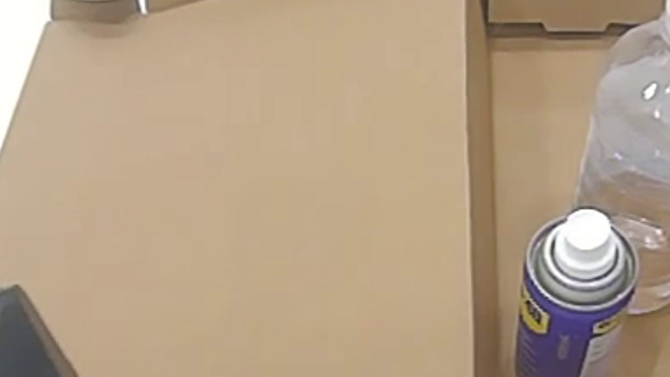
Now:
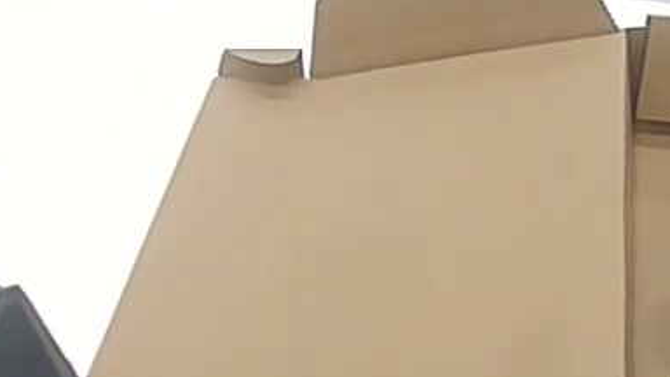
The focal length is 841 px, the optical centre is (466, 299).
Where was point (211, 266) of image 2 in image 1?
[55, 219]
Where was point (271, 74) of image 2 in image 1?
[104, 11]
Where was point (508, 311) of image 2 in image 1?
[353, 231]
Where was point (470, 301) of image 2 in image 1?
[315, 225]
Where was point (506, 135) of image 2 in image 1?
[347, 51]
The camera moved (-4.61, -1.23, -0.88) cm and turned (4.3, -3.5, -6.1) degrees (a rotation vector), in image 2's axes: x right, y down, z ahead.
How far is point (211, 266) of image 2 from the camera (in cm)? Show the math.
Same point in image 1: (55, 219)
Lens distortion: too large to triangulate
Estimated depth ≈ 46.1 cm
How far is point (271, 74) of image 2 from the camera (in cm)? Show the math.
Same point in image 1: (104, 11)
Lens distortion: too large to triangulate
Estimated depth ≈ 54.5 cm
